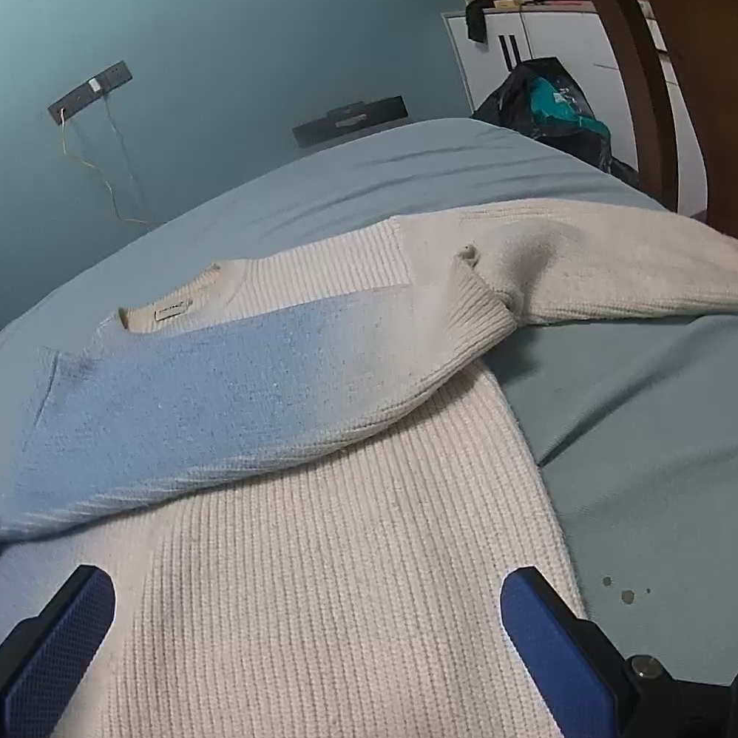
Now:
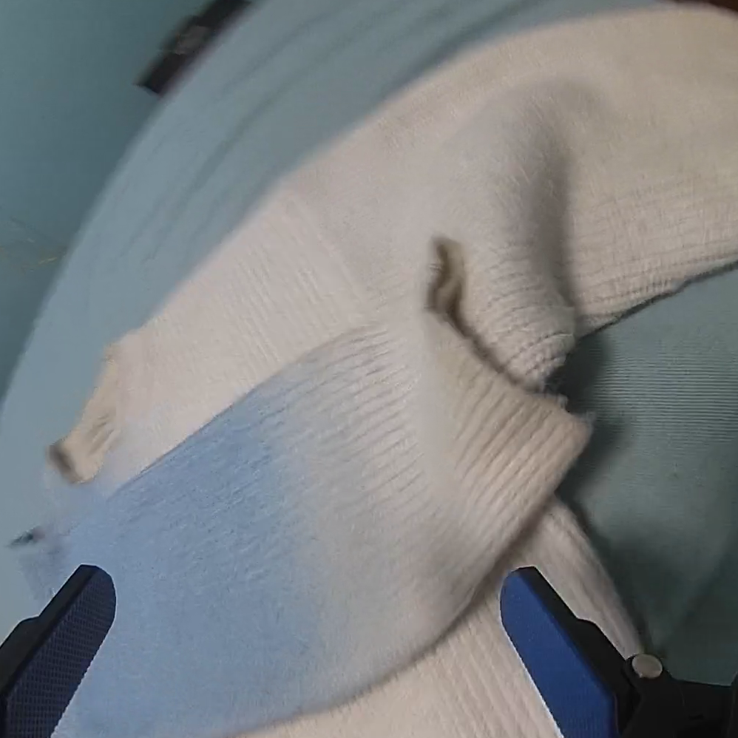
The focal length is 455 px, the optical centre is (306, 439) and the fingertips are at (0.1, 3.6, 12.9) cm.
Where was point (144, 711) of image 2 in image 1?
[105, 478]
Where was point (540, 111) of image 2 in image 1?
[549, 230]
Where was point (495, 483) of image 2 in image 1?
[463, 332]
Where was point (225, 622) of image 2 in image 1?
[237, 411]
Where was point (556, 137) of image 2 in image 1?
[551, 242]
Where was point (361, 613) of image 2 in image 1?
[350, 408]
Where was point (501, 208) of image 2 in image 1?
[507, 250]
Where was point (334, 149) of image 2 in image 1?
[429, 214]
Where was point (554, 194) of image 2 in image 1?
[537, 261]
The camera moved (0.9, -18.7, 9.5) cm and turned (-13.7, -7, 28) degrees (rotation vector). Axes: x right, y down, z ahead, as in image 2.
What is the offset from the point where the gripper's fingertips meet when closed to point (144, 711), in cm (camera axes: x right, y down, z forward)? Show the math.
Same point in image 1: (105, 478)
Lens distortion: too large to triangulate
Depth ≈ 28.2 cm
Right of the camera ≈ -12.2 cm
Down from the camera ≈ 20.4 cm
From the fingertips = (right, down, depth) − fingertips = (-12.2, 20.4, 28.2) − (0.1, 3.6, 12.9) = (-12.3, 16.8, 15.3) cm
If I closed now, would that point be between the fingertips? no
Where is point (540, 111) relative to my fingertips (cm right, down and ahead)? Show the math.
Same point in image 1: (549, 230)
Lens distortion: too large to triangulate
Depth ≈ 15.3 cm
Right of the camera ≈ 11.2 cm
Down from the camera ≈ -15.7 cm
From the fingertips = (right, down, depth) − fingertips = (11.2, -15.7, 15.3) − (0.1, 3.6, 12.9) = (11.1, -19.3, 2.4) cm
If I closed now, would that point be between the fingertips? no
